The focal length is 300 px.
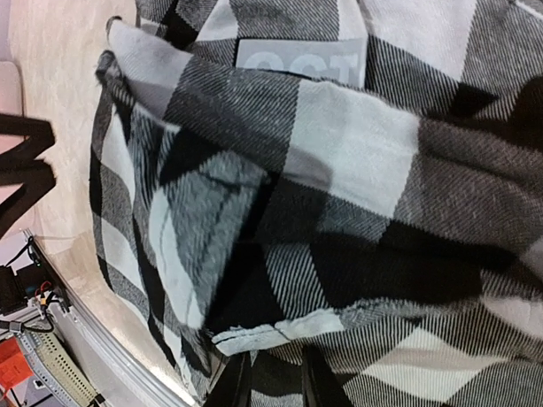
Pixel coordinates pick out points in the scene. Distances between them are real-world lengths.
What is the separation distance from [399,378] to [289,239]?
6.7cm

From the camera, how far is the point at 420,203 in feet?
0.228

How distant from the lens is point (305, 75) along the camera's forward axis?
93 mm

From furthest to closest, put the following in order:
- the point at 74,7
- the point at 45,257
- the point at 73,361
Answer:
the point at 73,361, the point at 45,257, the point at 74,7

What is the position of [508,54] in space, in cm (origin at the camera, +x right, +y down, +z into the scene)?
(7.2, -4.6, 6.4)

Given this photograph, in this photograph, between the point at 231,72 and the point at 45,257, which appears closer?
the point at 231,72

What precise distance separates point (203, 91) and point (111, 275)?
0.541ft

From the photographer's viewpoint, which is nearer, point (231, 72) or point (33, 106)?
point (231, 72)

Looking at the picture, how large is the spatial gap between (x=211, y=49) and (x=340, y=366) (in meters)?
0.126

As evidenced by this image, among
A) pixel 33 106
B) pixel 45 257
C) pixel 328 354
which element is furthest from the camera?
pixel 45 257

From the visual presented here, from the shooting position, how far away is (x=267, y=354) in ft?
0.343

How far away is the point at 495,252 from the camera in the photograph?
59 millimetres

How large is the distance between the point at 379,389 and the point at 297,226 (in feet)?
0.245

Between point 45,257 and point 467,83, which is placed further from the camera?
point 45,257

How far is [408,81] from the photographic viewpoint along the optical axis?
0.080 m

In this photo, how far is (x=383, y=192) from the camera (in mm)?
76

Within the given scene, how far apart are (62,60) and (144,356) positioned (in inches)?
12.81

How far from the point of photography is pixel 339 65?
0.088 metres

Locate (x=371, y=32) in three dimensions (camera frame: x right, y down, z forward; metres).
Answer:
(0.031, -0.054, 0.081)

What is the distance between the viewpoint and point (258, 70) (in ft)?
0.304

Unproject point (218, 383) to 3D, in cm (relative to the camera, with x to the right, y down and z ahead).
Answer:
(-1.4, 4.8, 7.0)

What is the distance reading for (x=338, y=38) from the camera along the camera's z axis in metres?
0.085

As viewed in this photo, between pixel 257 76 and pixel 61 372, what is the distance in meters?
0.954
